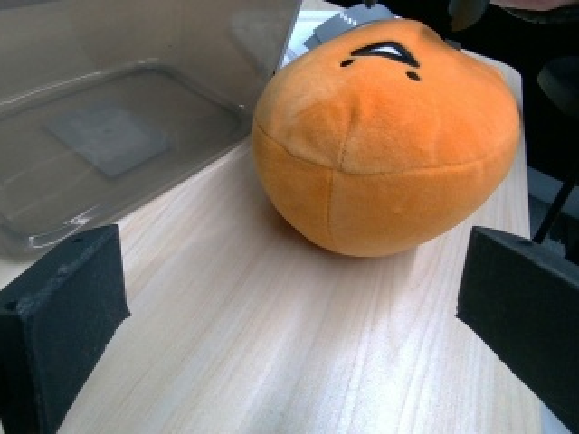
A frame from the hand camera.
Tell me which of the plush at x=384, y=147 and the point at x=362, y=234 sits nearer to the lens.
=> plush at x=384, y=147
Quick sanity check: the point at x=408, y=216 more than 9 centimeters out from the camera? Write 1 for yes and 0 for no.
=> 1
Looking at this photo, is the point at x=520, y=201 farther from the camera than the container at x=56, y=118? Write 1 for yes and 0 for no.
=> 1
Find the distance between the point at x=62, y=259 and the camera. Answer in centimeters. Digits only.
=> 7.4
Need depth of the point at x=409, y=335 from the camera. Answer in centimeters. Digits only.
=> 19.8
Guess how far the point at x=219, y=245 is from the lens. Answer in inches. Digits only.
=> 8.3
